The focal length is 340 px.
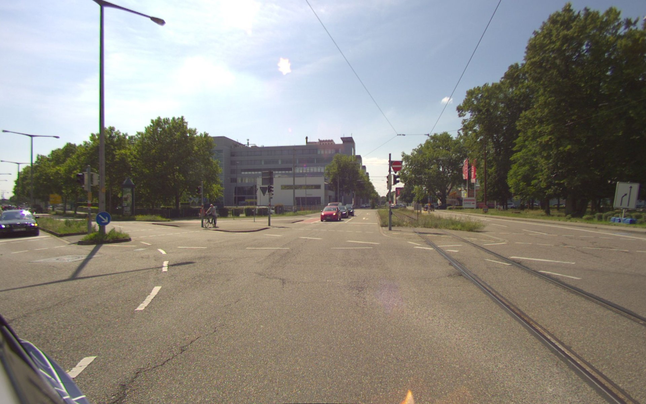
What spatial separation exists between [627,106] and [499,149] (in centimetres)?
2945

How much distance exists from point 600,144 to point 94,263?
5314 centimetres

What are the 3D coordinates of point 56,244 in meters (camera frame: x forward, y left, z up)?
(14.69, 11.44, -1.84)

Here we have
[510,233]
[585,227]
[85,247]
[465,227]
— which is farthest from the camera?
[585,227]

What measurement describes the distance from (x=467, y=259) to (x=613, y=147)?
39.0 metres

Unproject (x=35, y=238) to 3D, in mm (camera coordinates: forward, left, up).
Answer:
(17895, 15048, -1940)

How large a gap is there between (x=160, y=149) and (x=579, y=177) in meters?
53.2

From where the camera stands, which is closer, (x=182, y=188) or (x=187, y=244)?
(x=187, y=244)

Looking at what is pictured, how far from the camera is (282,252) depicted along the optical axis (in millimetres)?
10668

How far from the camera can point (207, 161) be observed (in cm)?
5505

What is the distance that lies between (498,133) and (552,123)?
22.1 meters

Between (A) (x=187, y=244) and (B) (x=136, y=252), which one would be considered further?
(A) (x=187, y=244)

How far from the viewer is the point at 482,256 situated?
9.65m

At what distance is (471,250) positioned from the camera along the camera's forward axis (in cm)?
1077

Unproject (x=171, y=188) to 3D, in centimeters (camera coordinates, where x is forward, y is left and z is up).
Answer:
(5583, 2442, 199)

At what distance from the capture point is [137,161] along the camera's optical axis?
50855 mm

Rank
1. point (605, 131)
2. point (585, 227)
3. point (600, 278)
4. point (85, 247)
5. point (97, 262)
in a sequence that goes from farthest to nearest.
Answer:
point (605, 131) > point (585, 227) > point (85, 247) > point (97, 262) > point (600, 278)

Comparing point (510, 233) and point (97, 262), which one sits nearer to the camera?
point (97, 262)

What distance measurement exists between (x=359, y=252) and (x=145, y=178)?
4827cm

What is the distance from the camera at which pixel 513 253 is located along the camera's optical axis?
10.1 metres

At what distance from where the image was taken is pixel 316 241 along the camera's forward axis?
45.3ft

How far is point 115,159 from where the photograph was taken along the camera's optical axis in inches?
1810

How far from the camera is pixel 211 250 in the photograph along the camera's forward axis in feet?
36.9
